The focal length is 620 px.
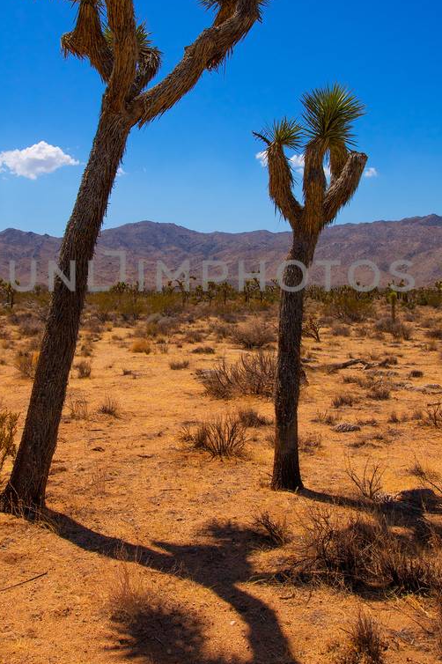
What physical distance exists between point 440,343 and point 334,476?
13759mm

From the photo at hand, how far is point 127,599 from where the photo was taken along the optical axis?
434 centimetres

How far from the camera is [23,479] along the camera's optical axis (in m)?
5.98

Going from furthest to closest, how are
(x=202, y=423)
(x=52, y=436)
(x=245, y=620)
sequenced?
(x=202, y=423), (x=52, y=436), (x=245, y=620)

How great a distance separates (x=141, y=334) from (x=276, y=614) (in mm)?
17229

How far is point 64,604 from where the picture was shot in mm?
4474

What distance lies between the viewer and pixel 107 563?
16.7 ft

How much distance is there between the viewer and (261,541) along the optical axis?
5612mm

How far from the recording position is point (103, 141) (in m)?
5.78

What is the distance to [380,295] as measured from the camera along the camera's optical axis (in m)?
43.0

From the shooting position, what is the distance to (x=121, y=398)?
447 inches

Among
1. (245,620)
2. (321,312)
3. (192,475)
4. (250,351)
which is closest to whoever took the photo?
(245,620)

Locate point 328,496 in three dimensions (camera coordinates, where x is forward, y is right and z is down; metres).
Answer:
(6.54, 1.10, 1.64)

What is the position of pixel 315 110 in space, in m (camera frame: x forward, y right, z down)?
(6.67, 1.05, -2.48)

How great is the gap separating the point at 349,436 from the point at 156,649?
18.1ft

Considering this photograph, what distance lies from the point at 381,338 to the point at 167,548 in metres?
17.1

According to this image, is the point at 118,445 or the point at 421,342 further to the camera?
the point at 421,342

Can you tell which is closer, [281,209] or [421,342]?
[281,209]

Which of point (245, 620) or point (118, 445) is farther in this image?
point (118, 445)

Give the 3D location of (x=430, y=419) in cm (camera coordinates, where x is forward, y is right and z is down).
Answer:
(944, 312, 125)

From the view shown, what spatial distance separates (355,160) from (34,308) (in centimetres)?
2563

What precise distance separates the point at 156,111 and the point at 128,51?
0.62m

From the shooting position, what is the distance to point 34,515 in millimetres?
5898
